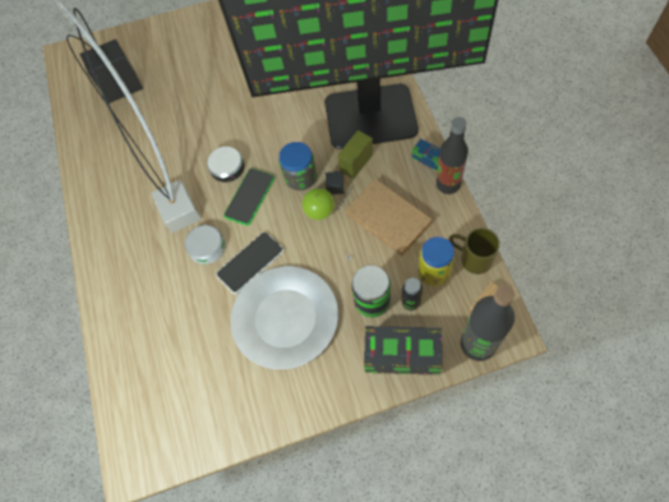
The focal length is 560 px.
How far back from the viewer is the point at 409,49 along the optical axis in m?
1.211

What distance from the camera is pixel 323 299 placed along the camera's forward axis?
1.210 meters

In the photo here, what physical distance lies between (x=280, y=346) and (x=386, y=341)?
9.12 inches

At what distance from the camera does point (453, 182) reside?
1.251 m

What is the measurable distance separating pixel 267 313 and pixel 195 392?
0.700 ft

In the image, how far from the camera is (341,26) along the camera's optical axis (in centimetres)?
113.4

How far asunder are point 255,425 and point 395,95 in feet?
2.804

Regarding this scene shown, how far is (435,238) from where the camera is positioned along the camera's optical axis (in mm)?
1134

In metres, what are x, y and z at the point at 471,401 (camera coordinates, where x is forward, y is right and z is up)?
(1.902, 0.471, -0.517)

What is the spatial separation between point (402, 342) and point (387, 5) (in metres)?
0.660

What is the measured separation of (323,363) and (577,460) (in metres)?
1.126

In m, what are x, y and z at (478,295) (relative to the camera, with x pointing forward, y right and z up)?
(1.194, 0.309, -0.096)

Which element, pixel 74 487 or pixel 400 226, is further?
pixel 74 487

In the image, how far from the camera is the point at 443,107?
7.934 ft

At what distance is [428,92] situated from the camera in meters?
2.459

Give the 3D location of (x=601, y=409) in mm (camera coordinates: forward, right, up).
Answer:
(1849, 905, -537)

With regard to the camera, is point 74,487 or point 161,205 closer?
point 161,205

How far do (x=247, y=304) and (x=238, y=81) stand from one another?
62.5 cm

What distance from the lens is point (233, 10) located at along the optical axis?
1.073 metres

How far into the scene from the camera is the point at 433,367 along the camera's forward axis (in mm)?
1071
